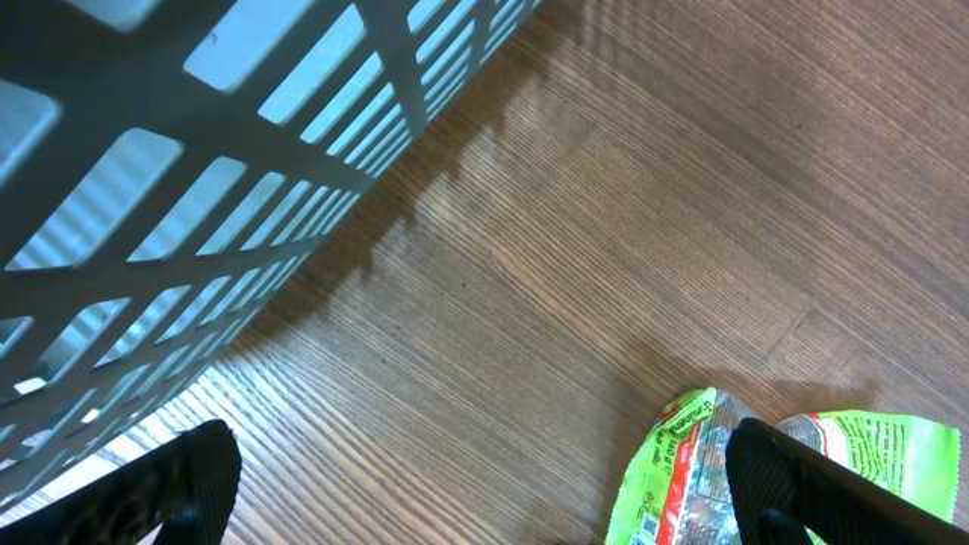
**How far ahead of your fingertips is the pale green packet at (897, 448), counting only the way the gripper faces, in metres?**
0.126

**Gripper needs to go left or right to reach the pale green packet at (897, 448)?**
right

